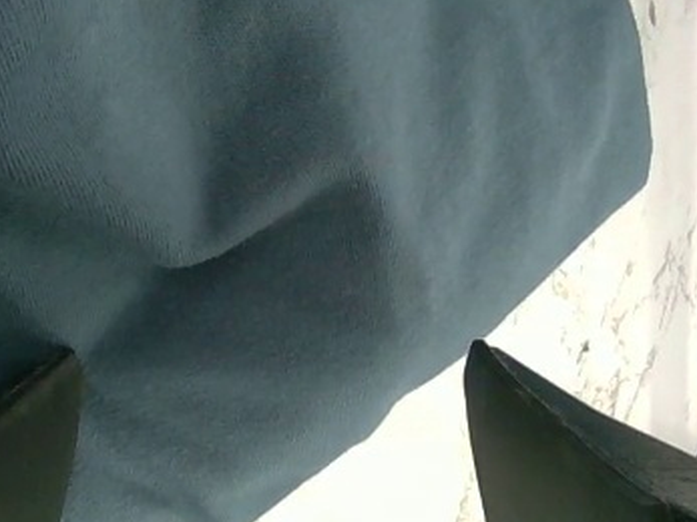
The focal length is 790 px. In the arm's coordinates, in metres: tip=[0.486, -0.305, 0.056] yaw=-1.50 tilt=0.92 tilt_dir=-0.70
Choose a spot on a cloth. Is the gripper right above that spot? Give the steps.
Cloth: pixel (221, 89)
Spot straight below the gripper: (226, 349)
Offset right in the picture ≈ -0.008 m
Offset up in the picture ≈ 0.052 m
Picture right, in the arm's axes = (cos(yaw), sin(yaw)) = (cos(-1.50), sin(-1.50)) = (0.071, -0.997)
Picture up, in the arm's axes = (-sin(yaw), cos(yaw)) = (0.997, 0.071)
Move = offset right × picture right + offset up × picture up = -0.008 × (0.071, -0.997) + 0.052 × (0.997, 0.071) = (0.051, 0.012) m
New position = tip + move = (0.486, -0.305) + (0.051, 0.012) = (0.537, -0.293) m
Distance to move = √(0.051² + 0.012²) = 0.052 m
Lined up (within 0.02 m)? 0.052 ≥ 0.02, so no
